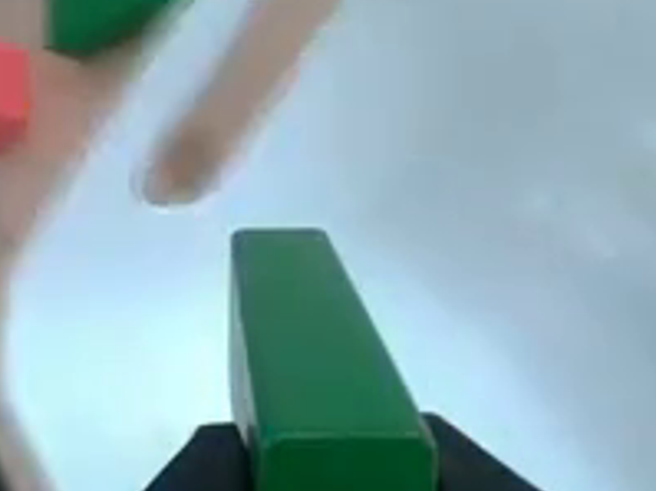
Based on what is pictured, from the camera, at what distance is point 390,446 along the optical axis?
85 mm

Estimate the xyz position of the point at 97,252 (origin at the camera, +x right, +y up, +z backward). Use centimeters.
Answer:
(-4.6, -0.1, -20.8)

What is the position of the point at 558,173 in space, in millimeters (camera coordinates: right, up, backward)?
(47, 15, -227)

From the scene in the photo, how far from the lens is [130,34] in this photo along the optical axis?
319mm

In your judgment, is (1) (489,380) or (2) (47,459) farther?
(1) (489,380)

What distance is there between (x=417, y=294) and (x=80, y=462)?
8.6 cm

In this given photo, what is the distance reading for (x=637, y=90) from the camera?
8.66 inches

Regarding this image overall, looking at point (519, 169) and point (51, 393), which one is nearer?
point (51, 393)

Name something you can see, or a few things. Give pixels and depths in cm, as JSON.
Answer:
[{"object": "green block", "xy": [324, 453], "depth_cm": 8.4}]

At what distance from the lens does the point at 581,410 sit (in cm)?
21.6

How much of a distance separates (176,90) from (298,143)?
0.034m

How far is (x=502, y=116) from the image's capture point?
237mm

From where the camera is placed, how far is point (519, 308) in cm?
22.8

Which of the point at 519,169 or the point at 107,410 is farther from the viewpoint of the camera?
the point at 519,169

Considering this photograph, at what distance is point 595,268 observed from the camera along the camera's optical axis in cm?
21.9

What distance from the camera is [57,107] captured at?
340 millimetres

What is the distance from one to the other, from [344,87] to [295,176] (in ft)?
0.072

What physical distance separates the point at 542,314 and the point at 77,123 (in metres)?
0.171
